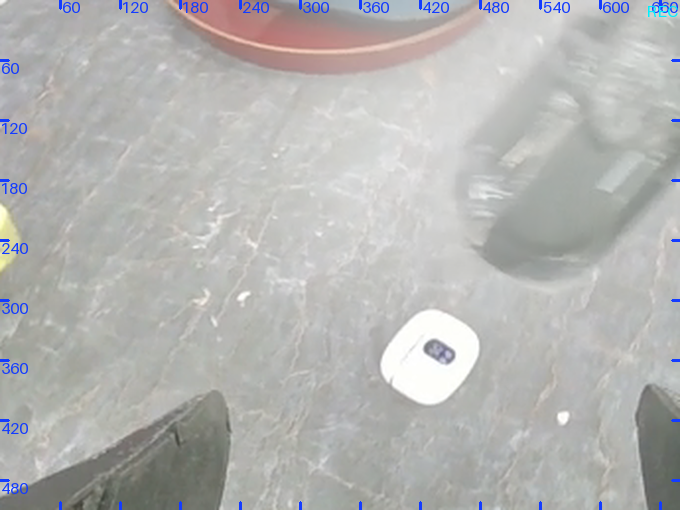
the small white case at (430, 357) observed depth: 41.5 cm.
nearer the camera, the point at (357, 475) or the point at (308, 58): The point at (357, 475).
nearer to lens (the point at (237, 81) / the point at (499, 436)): The point at (499, 436).
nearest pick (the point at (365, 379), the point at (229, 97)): The point at (365, 379).
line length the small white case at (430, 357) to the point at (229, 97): 27.4 cm.
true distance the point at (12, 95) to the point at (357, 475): 39.5 cm.
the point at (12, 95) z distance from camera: 60.8 cm.
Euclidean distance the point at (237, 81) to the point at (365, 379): 27.0 cm.
